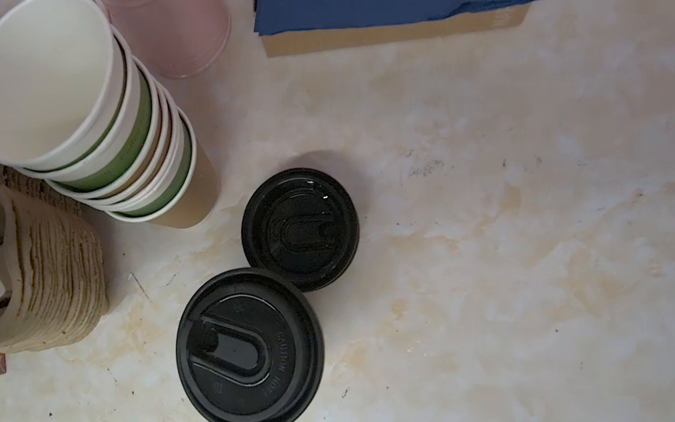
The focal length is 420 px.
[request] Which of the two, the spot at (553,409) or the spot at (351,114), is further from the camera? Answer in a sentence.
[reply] From the camera's viewpoint, the farther of the spot at (553,409) and the spot at (351,114) is the spot at (351,114).
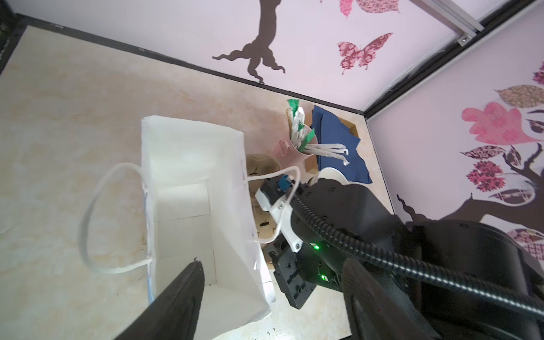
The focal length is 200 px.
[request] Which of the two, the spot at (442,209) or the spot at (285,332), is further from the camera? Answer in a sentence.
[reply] From the camera's viewpoint, the farther of the spot at (442,209) and the spot at (285,332) is the spot at (442,209).
